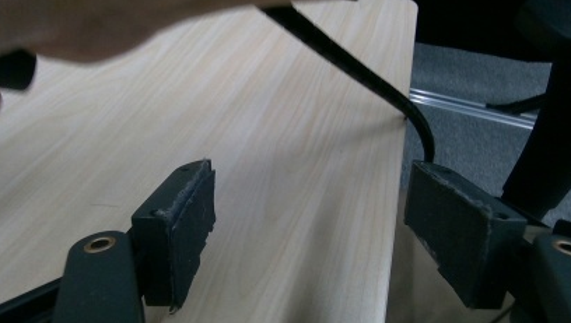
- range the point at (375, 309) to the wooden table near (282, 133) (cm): 12.6
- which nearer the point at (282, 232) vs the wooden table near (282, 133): point at (282, 232)
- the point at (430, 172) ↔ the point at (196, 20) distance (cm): 31.1
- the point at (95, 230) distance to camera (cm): 16.5
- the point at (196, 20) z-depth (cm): 32.2
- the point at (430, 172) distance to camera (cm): 9.2
